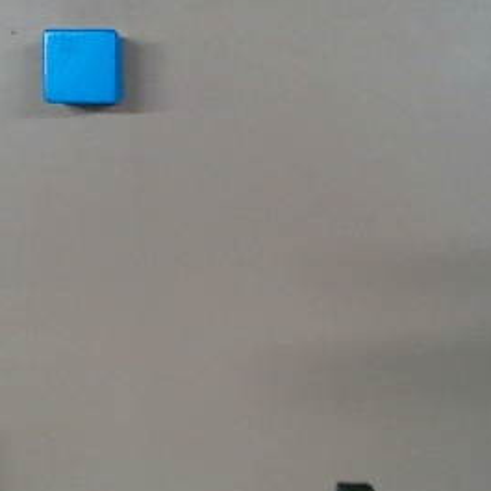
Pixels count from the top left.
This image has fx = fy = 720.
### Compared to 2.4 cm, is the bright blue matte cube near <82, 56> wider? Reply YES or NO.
YES

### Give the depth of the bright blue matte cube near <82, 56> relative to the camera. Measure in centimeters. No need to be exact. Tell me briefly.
In camera coordinates, the bright blue matte cube near <82, 56> has a depth of 48 cm.

